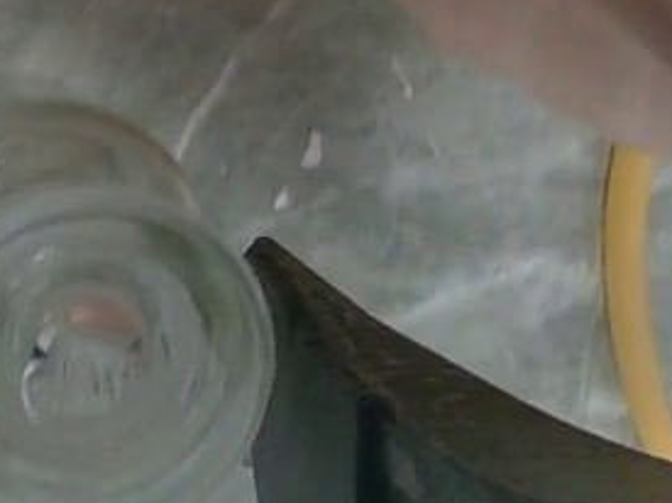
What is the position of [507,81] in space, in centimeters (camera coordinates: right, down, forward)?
(3.2, -3.4, 21.7)

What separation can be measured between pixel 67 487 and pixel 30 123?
0.284 feet

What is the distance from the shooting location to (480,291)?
22.6cm

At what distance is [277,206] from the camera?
206mm

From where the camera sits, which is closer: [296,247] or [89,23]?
[89,23]

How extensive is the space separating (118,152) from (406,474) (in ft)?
0.41

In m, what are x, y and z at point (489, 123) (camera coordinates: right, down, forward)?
(0.029, -0.026, 0.218)

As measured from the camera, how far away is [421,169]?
0.21m

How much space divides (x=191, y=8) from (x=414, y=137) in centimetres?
5.1

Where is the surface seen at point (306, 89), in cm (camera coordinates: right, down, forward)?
(-0.6, -3.1, 20.2)

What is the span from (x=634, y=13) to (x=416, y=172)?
0.492 ft

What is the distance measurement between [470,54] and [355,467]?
0.433ft

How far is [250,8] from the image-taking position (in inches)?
7.65

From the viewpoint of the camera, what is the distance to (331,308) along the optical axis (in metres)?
0.12

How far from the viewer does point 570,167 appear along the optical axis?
22.7 cm

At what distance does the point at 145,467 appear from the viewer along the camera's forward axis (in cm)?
11.9

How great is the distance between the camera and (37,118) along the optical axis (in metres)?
0.18

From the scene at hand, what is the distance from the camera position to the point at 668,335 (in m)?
0.24

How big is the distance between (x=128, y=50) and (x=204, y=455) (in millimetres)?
91
